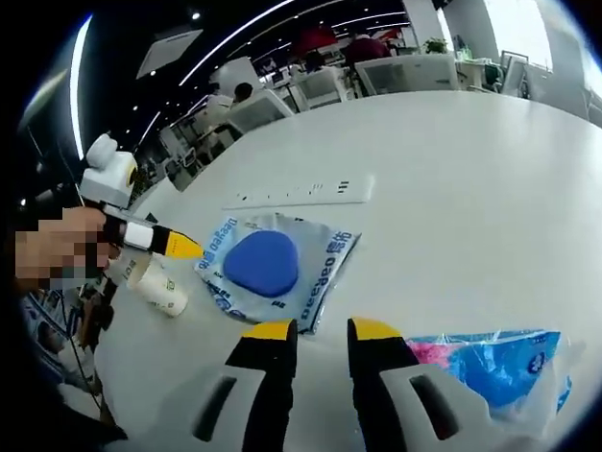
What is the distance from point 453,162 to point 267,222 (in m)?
0.276

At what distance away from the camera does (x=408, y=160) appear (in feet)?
0.860

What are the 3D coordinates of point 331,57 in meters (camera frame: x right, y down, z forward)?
(0.369, -2.423, 2.147)

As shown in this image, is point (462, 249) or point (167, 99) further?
point (167, 99)

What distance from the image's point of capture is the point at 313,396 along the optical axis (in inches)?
4.60

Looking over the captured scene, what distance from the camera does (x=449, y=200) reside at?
0.184m

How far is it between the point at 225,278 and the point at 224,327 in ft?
0.199

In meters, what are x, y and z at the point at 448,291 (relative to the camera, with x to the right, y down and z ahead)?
(0.119, 0.053, 0.127)

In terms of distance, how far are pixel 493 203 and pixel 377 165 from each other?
17.8 cm

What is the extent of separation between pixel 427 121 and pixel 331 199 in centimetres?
29.7

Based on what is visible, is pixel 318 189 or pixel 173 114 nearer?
pixel 318 189

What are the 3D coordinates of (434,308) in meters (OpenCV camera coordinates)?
(0.103, 0.065, 0.125)

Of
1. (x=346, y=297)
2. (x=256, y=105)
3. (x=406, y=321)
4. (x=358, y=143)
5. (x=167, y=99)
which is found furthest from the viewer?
(x=167, y=99)

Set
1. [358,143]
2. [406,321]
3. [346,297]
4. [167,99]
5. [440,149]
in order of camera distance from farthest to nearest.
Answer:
[167,99] → [358,143] → [440,149] → [346,297] → [406,321]

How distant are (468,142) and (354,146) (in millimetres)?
214

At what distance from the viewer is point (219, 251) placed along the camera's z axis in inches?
10.60

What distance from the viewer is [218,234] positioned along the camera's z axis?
0.923 ft

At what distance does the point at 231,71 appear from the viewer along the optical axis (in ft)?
11.636

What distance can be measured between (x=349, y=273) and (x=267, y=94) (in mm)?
861

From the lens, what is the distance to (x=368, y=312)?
0.494ft

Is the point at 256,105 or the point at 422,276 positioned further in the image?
the point at 256,105

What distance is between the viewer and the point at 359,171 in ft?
0.964

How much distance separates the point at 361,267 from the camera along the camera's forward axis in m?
0.183
